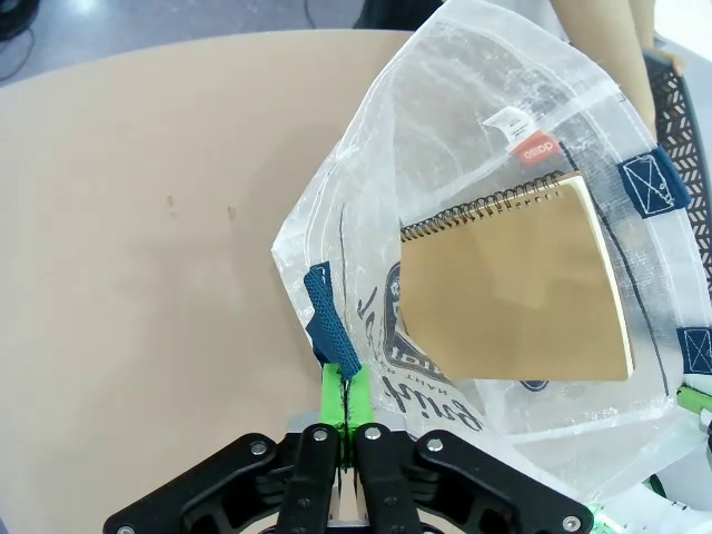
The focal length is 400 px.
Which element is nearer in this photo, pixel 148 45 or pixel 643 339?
pixel 643 339

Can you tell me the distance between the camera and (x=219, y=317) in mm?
348

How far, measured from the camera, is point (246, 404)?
35.0 cm

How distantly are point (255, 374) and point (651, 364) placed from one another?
0.33m

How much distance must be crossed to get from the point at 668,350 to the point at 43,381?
52.5cm

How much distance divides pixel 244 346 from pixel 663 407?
0.35 meters

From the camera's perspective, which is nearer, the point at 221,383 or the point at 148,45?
the point at 221,383

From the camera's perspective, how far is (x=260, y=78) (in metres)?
0.36

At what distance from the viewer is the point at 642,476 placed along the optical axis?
21.1 centimetres

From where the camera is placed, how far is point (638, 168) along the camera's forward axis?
16.5 cm

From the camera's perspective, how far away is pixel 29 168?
0.30 m

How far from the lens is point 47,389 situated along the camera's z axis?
30.3 cm

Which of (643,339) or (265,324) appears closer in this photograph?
(643,339)

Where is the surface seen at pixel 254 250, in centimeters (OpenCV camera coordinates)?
(-9.1, -1.9, 35.6)

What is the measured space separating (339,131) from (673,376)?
14.00 inches

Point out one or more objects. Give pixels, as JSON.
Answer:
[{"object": "shopping bag", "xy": [445, 146]}]

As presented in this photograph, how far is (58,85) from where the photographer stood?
311mm

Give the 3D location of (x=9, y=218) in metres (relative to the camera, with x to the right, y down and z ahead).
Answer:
(-0.350, -0.054, 0.299)
